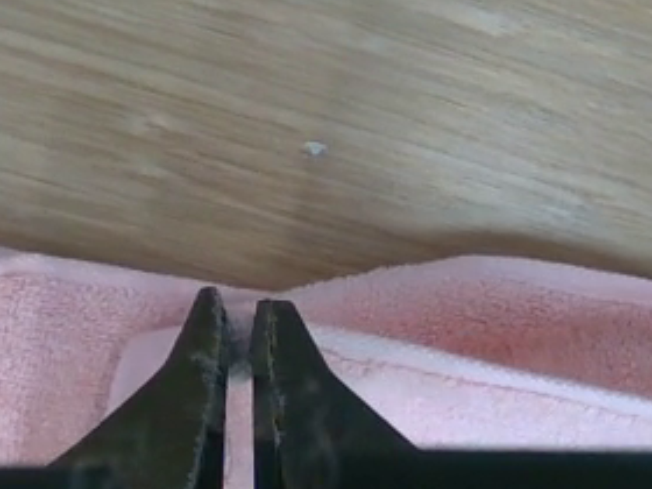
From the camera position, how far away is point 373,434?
0.302 ft

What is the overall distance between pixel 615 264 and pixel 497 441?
53mm

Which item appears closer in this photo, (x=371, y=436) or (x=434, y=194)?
(x=371, y=436)

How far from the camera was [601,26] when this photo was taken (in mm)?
212

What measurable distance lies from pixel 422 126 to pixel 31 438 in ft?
0.381

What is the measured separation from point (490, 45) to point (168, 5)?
0.240 feet

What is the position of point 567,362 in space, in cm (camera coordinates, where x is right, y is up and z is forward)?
(5.8, -2.8, 22.7)

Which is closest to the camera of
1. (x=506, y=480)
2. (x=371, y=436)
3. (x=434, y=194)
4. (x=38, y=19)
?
(x=506, y=480)

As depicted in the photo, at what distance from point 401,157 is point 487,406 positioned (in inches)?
2.47

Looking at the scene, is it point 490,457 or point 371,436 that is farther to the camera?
point 371,436

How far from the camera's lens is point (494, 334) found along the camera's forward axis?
222mm

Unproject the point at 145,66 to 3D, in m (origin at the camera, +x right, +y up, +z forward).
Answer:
(-0.040, 0.039, 0.198)

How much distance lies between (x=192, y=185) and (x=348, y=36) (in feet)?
0.160

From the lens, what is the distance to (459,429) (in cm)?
22.2

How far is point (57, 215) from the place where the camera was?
205mm

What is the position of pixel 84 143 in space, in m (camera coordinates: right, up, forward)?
(-0.054, 0.023, 0.201)

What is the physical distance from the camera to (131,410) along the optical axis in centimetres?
9.6

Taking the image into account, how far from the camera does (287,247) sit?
0.709ft

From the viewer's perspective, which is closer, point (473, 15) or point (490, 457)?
point (490, 457)

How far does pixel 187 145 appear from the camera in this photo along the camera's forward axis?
20.5 cm

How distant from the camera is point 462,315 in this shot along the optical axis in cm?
22.0

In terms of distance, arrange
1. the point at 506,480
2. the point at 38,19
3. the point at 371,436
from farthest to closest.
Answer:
1. the point at 38,19
2. the point at 371,436
3. the point at 506,480
